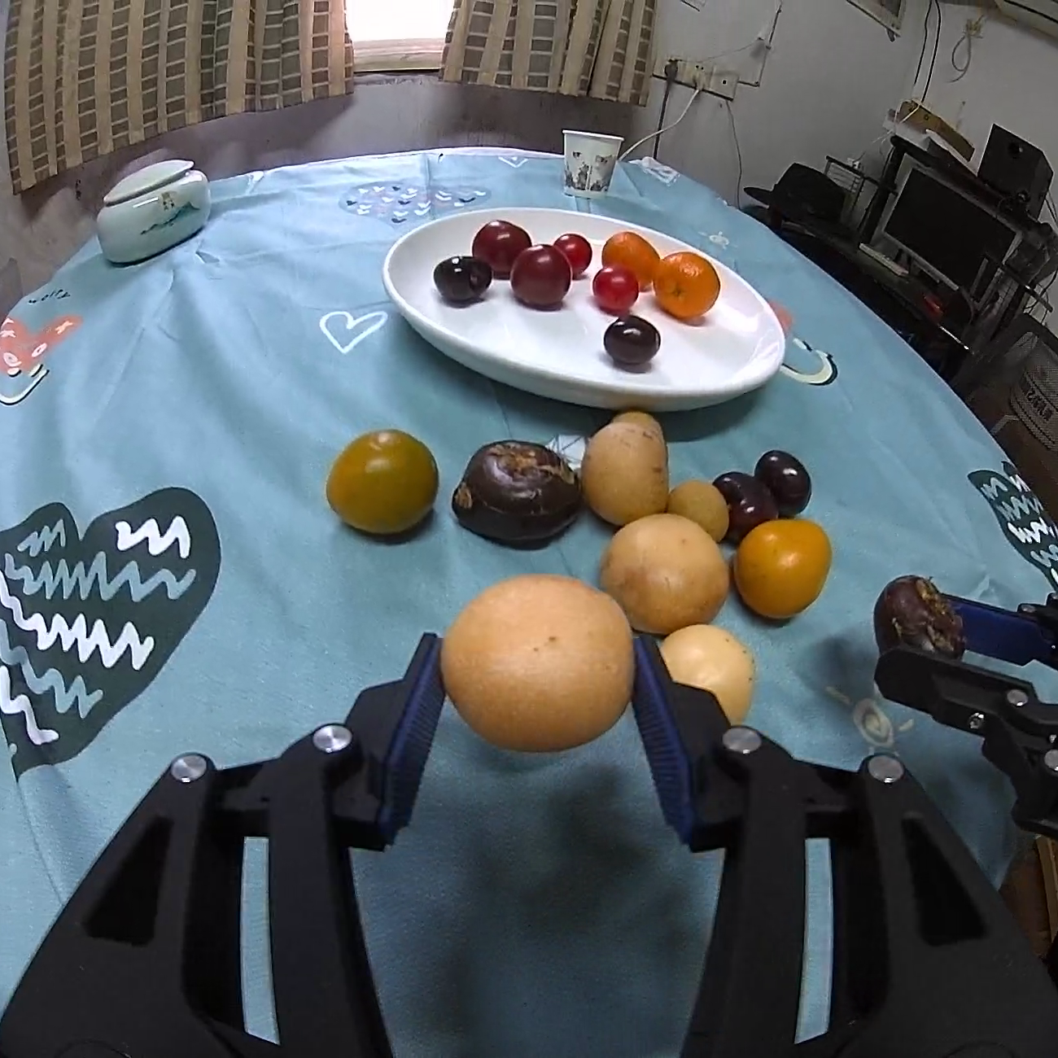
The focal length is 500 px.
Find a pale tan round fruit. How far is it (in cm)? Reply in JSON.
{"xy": [537, 659], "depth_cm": 9.9}
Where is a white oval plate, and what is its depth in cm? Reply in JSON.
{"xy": [719, 358], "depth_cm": 29.1}
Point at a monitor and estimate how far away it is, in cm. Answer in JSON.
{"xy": [912, 225], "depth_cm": 98.0}
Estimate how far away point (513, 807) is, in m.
0.130
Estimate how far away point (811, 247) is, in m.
1.001
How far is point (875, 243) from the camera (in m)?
1.165
